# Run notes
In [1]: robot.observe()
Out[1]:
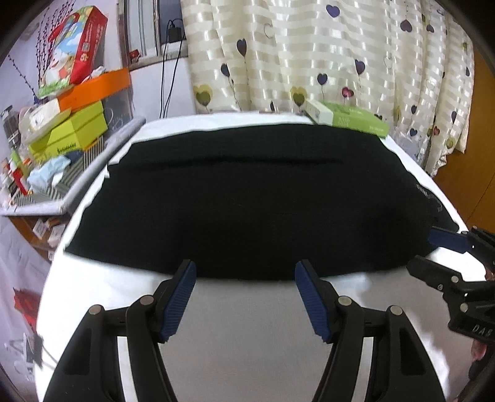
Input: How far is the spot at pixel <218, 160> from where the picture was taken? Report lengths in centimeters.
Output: 26.9 centimetres
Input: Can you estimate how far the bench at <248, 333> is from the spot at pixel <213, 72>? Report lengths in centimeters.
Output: 55.0 centimetres
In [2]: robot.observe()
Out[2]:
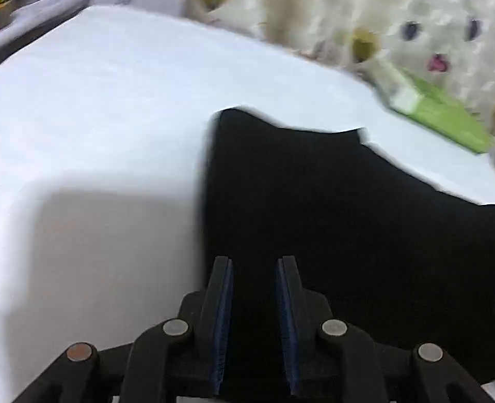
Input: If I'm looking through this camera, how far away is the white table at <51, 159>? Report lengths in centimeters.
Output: 17.2 centimetres
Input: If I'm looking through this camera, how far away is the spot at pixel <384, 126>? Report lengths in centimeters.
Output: 37.5 centimetres
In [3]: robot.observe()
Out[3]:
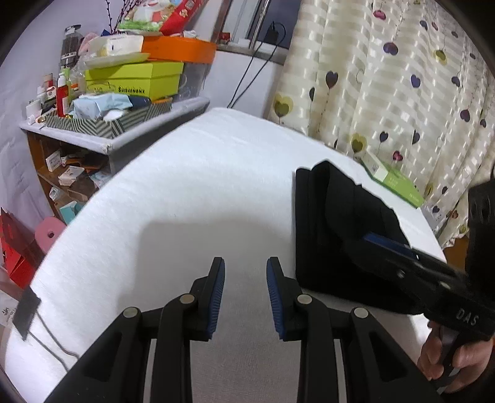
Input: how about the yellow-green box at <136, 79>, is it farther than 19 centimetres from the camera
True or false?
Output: True
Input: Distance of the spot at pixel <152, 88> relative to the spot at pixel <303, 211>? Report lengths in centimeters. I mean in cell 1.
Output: 65.5 centimetres
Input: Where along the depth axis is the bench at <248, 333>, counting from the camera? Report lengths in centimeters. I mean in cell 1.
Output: 12.8 centimetres
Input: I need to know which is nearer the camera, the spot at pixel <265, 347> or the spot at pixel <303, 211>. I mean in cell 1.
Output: The spot at pixel <265, 347>
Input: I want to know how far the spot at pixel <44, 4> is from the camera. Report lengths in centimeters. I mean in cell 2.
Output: 36.5 centimetres
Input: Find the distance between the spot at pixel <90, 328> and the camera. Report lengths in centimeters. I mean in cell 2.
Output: 12.1 centimetres
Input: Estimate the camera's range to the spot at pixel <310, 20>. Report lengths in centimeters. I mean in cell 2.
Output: 45.8 centimetres
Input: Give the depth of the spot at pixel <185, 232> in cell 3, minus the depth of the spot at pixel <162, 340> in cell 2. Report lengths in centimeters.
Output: 9.1 centimetres
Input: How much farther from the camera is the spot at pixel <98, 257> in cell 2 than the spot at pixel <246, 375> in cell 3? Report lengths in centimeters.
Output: 5.1 centimetres
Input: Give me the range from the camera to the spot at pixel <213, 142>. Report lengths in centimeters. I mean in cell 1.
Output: 31.0 centimetres
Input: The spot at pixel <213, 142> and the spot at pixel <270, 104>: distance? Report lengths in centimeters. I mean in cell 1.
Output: 30.7 centimetres
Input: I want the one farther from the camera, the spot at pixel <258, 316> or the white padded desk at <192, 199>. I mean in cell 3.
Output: The white padded desk at <192, 199>
